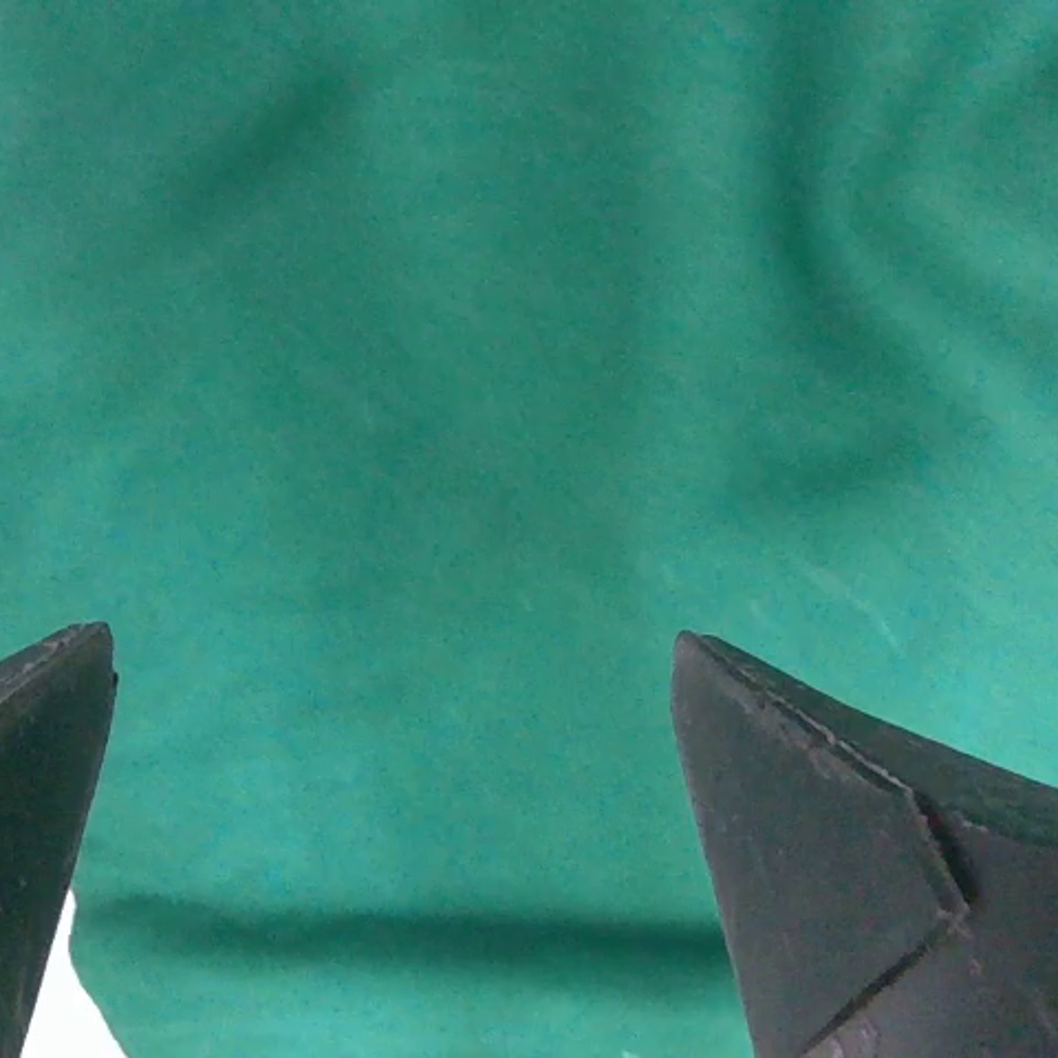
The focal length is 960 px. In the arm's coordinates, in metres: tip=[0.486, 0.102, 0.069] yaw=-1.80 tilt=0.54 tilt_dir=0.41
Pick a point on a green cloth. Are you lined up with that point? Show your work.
Green cloth: pixel (530, 375)
Going straight down, the gripper lands at: (471, 530)
Gap right in the picture: about 0.011 m
Gap up in the picture: about 0.033 m
Picture right, in the arm's axes = (cos(yaw), sin(yaw)) = (cos(-1.80), sin(-1.80)) = (-0.227, -0.974)
Picture up, in the arm's axes = (-sin(yaw), cos(yaw)) = (0.974, -0.227)
Move = gap right * picture right + gap up * picture up = 0.011 * (-0.227, -0.974) + 0.033 * (0.974, -0.227) = (0.030, -0.018) m
Target = tip + move = (0.486, 0.102) + (0.030, -0.018) = (0.516, 0.084) m
Distance to move = sqrt(0.030^2 + (-0.018)^2) = 0.035 m
Lined up (within 0.02 m)? 0.035 >= 0.02, so no
